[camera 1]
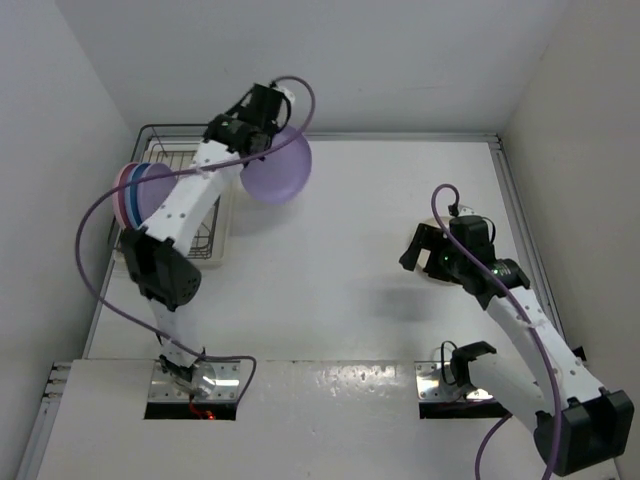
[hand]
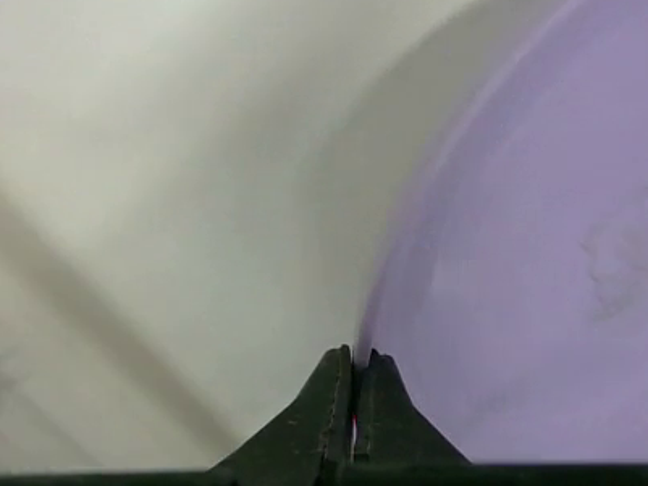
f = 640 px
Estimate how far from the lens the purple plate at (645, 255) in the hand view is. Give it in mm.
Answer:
168 millimeters.
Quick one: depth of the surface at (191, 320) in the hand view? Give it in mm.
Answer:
318 millimeters.
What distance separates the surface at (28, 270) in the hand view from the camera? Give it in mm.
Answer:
323 millimeters.
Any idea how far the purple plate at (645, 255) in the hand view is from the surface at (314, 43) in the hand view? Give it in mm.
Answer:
144 millimeters.
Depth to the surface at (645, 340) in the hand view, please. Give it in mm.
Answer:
182 millimeters.
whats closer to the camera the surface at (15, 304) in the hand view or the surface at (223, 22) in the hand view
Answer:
The surface at (223, 22) in the hand view.
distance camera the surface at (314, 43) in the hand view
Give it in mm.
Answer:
246 millimeters.
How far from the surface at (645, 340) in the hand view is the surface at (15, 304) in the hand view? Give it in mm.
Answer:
292 millimeters.
